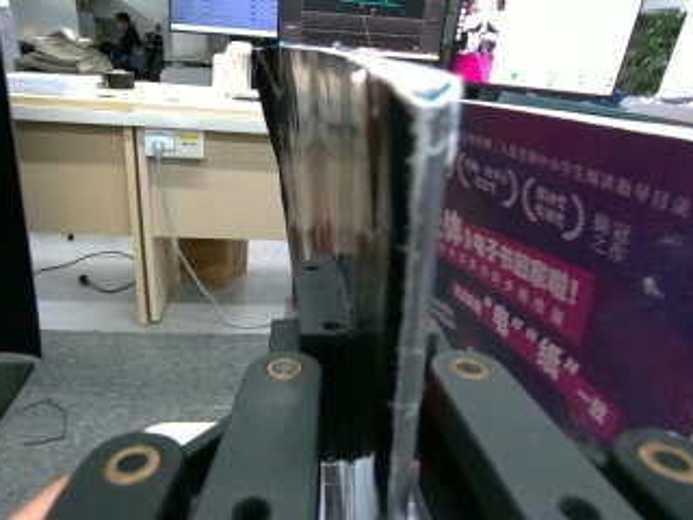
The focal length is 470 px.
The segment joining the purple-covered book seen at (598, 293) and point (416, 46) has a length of 1.75 m.
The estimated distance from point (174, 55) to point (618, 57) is 3.47 m.
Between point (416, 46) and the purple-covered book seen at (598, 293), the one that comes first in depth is the purple-covered book seen at (598, 293).
